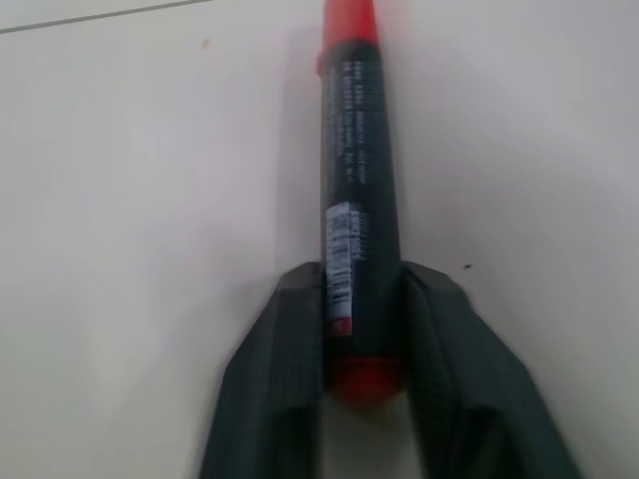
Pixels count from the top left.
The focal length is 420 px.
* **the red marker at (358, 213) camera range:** 9.0 cm
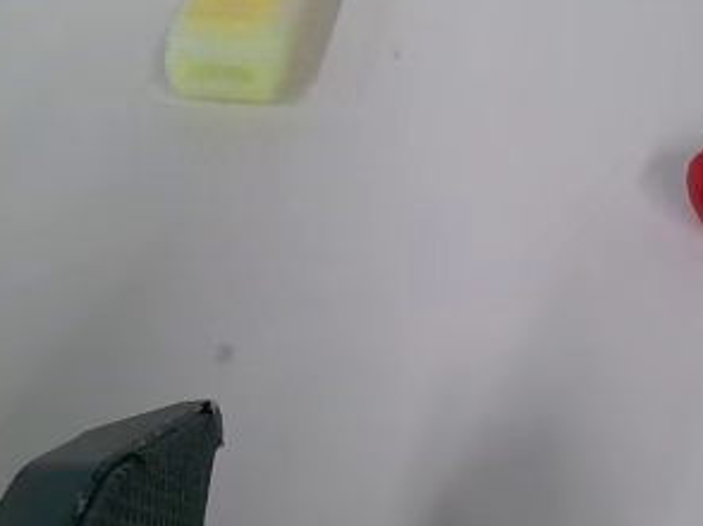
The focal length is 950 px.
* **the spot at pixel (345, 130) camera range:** 20.3 cm
